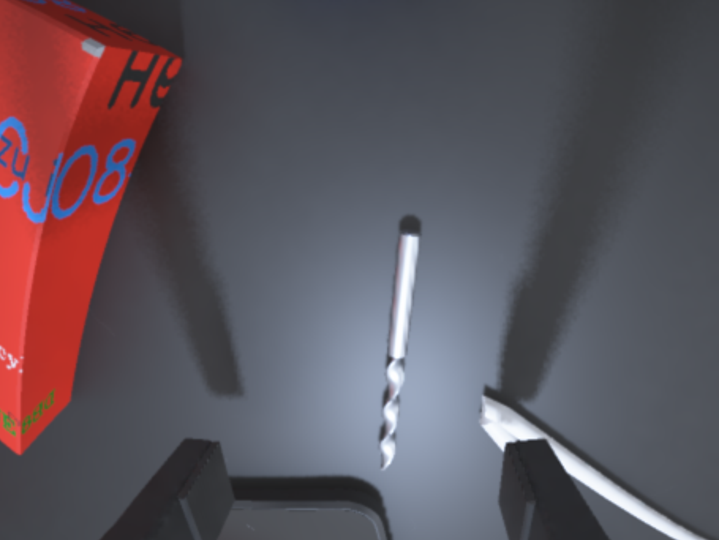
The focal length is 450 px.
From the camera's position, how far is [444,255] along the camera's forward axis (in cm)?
9.2

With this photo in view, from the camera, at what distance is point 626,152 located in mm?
80

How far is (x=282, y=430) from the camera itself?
112 mm

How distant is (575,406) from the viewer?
0.330 feet

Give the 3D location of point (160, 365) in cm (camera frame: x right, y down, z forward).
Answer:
(-5.4, 2.4, 11.0)

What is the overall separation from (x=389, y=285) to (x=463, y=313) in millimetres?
18

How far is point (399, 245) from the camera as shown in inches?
3.50

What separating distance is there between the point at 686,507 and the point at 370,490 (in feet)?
0.374

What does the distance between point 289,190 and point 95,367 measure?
0.080 m

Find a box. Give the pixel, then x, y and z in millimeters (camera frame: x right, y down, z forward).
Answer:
(13,179), at (-65, -18, 65)

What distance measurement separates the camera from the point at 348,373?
4.08 inches

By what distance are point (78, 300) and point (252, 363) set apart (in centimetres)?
4.8

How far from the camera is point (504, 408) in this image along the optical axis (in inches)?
3.91

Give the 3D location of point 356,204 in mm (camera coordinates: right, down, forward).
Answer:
(-1, -13, 90)

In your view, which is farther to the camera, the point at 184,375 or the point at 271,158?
the point at 184,375

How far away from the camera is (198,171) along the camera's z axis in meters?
0.092
